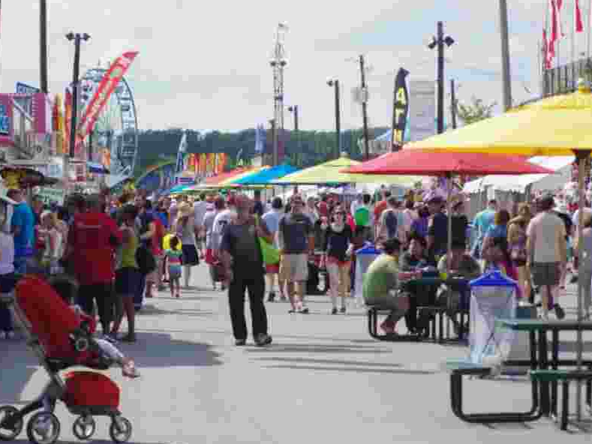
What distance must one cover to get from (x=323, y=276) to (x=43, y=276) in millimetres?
13582

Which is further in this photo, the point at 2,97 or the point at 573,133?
the point at 2,97

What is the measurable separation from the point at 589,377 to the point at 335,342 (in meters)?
7.53

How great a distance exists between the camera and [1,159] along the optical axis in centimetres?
2959

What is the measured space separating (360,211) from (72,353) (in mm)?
18337

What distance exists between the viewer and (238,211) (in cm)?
1754

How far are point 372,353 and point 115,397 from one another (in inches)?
280

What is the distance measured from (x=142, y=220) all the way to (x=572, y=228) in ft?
35.1

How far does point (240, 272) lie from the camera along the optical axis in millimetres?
17602

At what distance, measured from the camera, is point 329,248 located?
23500mm

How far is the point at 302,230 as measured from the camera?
23882mm

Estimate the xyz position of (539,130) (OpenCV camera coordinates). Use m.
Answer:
(1.87, -0.70, 11.78)

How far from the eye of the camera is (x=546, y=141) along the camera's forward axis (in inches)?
455

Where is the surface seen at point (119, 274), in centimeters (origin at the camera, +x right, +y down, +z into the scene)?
(-211, 63, 1829)

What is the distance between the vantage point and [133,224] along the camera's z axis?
2004 cm

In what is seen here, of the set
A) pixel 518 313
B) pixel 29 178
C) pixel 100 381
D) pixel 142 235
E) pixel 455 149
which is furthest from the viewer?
pixel 29 178

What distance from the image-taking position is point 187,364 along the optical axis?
1554 centimetres

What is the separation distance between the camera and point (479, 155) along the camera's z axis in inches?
757

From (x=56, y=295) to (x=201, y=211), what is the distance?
102 feet

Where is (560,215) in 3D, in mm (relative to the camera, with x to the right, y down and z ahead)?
(4860, -117, 28193)

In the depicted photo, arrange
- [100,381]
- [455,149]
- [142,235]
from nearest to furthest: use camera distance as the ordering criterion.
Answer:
[100,381] → [455,149] → [142,235]

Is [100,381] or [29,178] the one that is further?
[29,178]

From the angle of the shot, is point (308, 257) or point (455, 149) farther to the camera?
point (308, 257)
